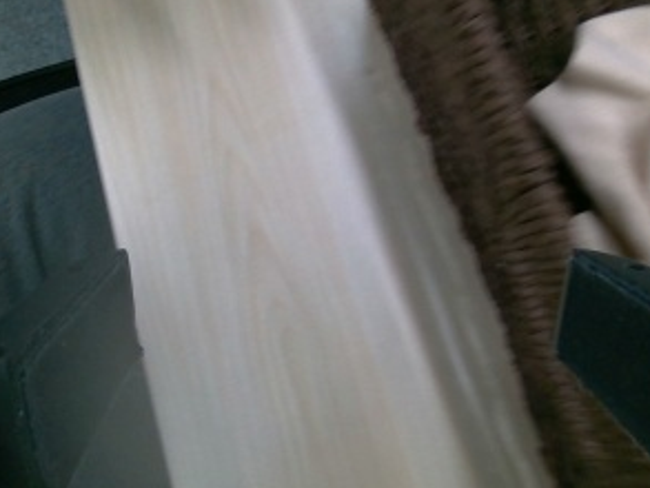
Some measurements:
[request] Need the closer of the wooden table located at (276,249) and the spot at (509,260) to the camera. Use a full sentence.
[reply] Of the spot at (509,260) and the wooden table located at (276,249), the one nearer the lens is the spot at (509,260).
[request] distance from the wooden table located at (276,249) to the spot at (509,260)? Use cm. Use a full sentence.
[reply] Measured point to point, the wooden table located at (276,249) and the spot at (509,260) are 11.3 centimetres apart.
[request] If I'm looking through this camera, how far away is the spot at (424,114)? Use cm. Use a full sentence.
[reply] Seen from the camera, the spot at (424,114) lies at a depth of 22.0 centimetres.
